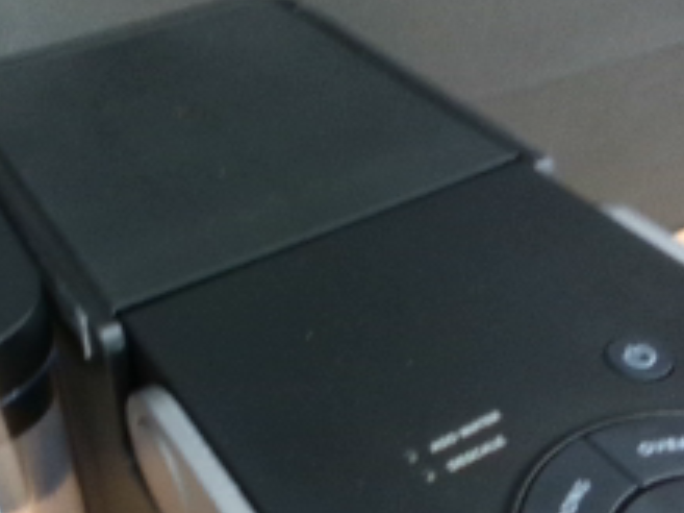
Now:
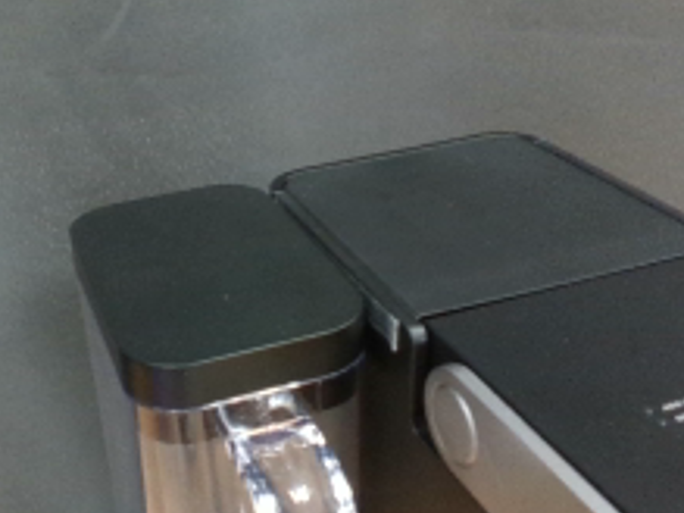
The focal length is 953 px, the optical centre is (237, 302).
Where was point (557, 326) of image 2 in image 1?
[300, 312]
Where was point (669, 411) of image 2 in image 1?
[440, 453]
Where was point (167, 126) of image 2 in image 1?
out of view
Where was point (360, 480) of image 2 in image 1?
[87, 492]
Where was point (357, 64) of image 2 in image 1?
out of view
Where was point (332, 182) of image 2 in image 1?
[27, 85]
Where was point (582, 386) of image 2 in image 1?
[325, 417]
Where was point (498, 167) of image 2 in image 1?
[247, 49]
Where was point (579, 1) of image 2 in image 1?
out of view
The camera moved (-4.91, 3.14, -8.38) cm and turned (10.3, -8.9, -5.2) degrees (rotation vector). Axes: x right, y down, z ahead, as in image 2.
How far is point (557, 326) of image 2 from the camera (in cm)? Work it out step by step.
Same point in image 1: (300, 312)
Lens distortion: small
With the camera's turn undone = (300, 312) rotated by (-10.3, 8.9, 5.2) degrees = (445, 501)
Shift in y = 501 - 326 = 175 px
Pixels from centre = 501 - 302 = 199 px
Depth = (focal length * move down - pixels from centre * move ahead) / shift = (953 * 3.14 - 199 * (-8.38)) / 175 = (2992.42 - (-1667.62)) / 175 = 4660.04 / 175 = 26.6 cm
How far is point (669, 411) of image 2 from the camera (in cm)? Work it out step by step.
Same point in image 1: (440, 453)
Lens distortion: small
With the camera's turn undone = (440, 453) rotated by (-10.3, 8.9, 5.2) degrees = (592, 675)
Shift in y = 675 - 411 = 264 px
Pixels from centre = 675 - 302 = 373 px
Depth = (focal length * move down - pixels from centre * move ahead) / shift = (953 * 3.14 - 373 * (-8.38)) / 264 = (2992.42 - (-3125.74)) / 264 = 6118.16 / 264 = 23.2 cm
